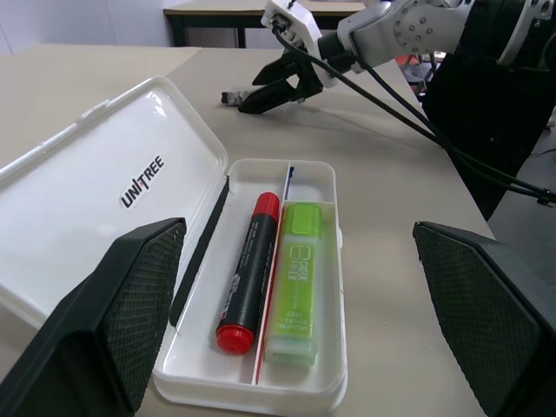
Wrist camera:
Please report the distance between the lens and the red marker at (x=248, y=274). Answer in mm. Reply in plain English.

Looking through the camera, the red marker at (x=248, y=274) is about 172 mm away.

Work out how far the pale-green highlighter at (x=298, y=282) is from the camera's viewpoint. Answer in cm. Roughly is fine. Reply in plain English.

The camera sees the pale-green highlighter at (x=298, y=282) at a depth of 17 cm.

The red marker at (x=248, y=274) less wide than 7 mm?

No

